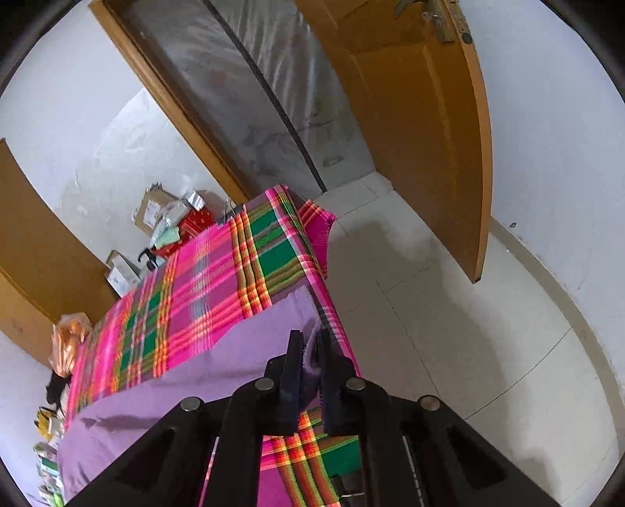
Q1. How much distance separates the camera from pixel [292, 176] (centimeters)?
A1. Approximately 142.4 cm

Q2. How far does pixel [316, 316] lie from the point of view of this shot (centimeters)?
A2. Approximately 15.8 cm

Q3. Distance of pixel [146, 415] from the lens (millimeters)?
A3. Approximately 165 mm

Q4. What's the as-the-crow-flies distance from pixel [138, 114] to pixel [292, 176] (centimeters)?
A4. Approximately 99.9 cm

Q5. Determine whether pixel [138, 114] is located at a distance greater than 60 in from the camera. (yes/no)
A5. No

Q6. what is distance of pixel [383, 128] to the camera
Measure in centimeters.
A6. Approximately 93.1 cm

